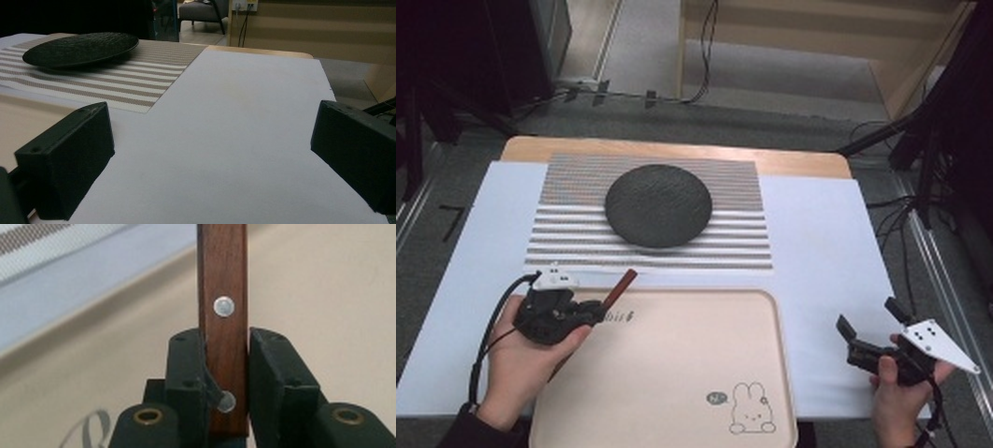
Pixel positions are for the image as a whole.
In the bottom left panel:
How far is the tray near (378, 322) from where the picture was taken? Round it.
0.20 meters.
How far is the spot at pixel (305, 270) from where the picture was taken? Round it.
0.20 meters.
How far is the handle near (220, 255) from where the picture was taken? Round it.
0.10 meters.
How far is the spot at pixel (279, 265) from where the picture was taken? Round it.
0.20 meters.
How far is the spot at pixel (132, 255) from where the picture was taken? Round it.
0.18 meters.
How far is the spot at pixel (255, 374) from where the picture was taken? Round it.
0.09 meters.
